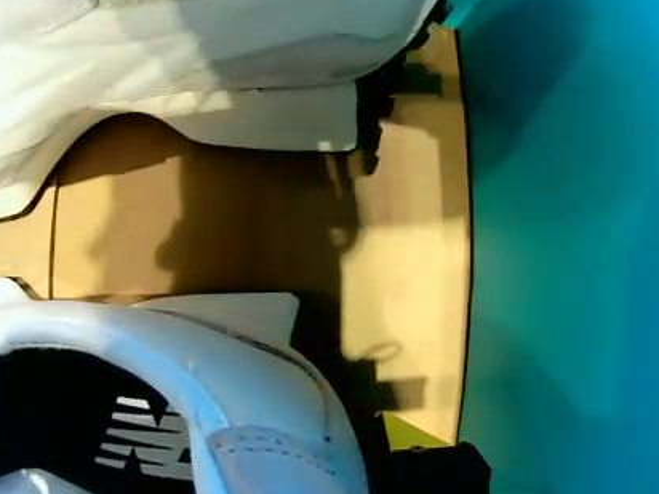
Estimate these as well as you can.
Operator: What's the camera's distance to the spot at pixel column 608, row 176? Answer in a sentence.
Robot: The camera is 7.1 cm from the spot at pixel column 608, row 176.
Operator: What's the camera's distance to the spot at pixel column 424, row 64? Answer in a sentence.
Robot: The camera is 15.9 cm from the spot at pixel column 424, row 64.
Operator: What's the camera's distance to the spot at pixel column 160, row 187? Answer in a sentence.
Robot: The camera is 13.9 cm from the spot at pixel column 160, row 187.
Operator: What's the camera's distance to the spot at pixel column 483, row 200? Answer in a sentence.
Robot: The camera is 14.4 cm from the spot at pixel column 483, row 200.
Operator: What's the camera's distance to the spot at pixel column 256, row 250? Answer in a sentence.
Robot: The camera is 14.1 cm from the spot at pixel column 256, row 250.
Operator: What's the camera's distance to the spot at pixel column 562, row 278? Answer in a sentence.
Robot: The camera is 9.1 cm from the spot at pixel column 562, row 278.
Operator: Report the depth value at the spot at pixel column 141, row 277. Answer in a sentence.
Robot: The spot at pixel column 141, row 277 sits about 13.4 cm away.
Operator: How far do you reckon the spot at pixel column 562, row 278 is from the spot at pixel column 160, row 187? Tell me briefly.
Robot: About 16.3 cm, straight-line.
